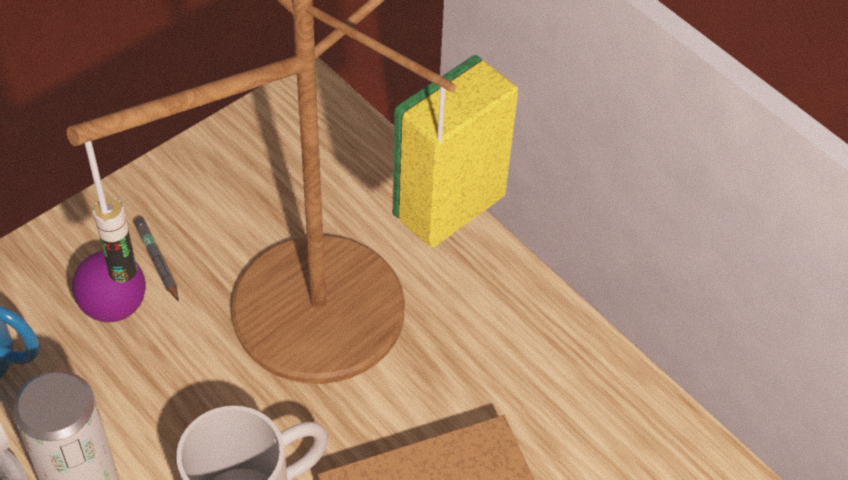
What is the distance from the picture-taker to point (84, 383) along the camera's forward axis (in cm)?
97.1

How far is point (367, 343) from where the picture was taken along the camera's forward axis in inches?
44.73

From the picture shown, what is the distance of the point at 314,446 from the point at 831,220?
44.9 cm

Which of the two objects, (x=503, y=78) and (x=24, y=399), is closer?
(x=503, y=78)

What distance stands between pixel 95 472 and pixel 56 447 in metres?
0.055

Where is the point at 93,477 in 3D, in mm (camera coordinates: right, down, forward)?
(-228, 164, 1005)

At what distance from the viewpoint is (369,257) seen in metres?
1.185

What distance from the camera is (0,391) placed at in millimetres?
1118

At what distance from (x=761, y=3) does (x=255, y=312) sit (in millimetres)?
1591

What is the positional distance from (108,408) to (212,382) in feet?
0.264

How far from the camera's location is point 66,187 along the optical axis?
221.8cm

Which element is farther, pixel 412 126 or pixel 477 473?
pixel 477 473

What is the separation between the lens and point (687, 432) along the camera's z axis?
1.113m

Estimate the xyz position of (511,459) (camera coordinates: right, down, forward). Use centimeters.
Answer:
(6.3, 15.7, 104.6)

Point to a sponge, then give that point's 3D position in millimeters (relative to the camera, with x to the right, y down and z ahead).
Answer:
(462, 155), at (24, -52, 894)

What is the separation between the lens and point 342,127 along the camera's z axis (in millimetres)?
1286

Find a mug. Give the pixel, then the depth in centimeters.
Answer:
[244,447], 105.3 centimeters

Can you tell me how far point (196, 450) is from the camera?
3.365ft

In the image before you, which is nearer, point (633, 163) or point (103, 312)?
point (103, 312)
